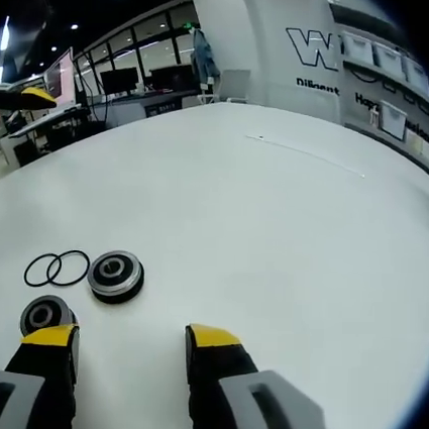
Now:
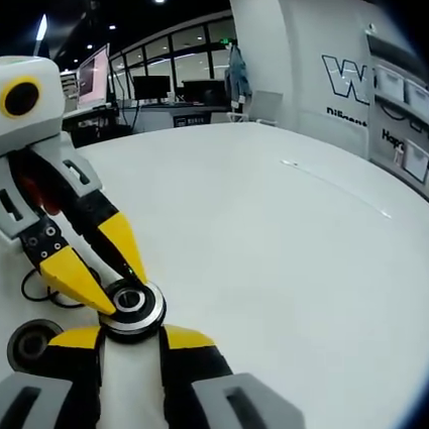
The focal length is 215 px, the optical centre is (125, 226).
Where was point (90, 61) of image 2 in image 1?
[55, 65]
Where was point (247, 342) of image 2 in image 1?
[221, 292]
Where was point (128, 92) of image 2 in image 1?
[97, 88]
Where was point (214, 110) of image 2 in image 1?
[184, 95]
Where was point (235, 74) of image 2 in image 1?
[201, 56]
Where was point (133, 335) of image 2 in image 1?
[122, 296]
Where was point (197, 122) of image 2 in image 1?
[168, 109]
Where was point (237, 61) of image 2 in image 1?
[201, 43]
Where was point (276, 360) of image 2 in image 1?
[250, 305]
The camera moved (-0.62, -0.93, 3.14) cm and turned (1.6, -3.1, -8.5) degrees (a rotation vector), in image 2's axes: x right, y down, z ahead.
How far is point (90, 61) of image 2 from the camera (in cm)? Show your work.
Match in image 1: (55, 65)
Lens distortion: too large to triangulate
Depth by eye ≈ 69.1 cm
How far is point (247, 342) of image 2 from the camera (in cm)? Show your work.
Match in image 1: (221, 292)
Lens distortion: too large to triangulate
Depth by eye ≈ 10.1 cm
